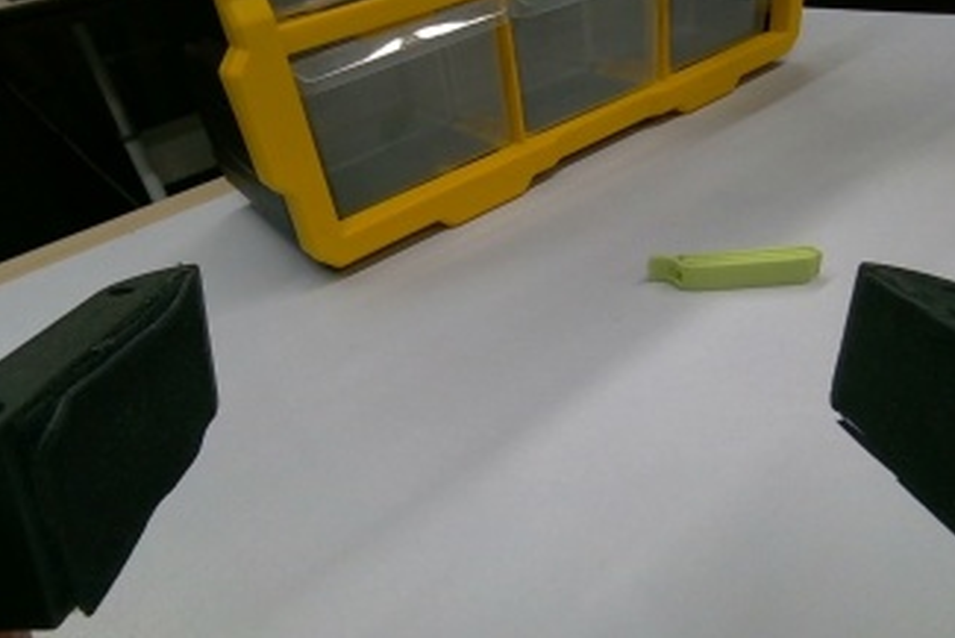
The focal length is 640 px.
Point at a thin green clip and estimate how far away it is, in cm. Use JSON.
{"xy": [762, 266], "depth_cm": 25.9}
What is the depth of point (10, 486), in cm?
5.8
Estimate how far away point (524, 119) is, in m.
0.36
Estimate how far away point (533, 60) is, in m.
0.35
